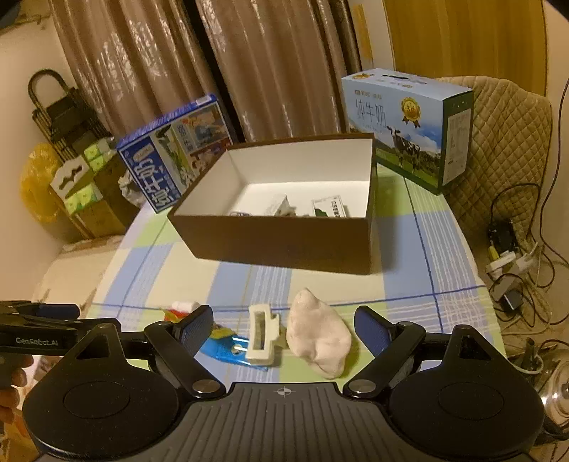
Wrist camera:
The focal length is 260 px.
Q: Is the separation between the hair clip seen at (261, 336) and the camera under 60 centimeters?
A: Yes
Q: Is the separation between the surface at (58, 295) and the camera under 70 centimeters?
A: No
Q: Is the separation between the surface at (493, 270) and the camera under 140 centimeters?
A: Yes
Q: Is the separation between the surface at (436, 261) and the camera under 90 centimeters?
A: Yes
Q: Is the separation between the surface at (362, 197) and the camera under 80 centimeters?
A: Yes
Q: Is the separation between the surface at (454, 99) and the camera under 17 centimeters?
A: No
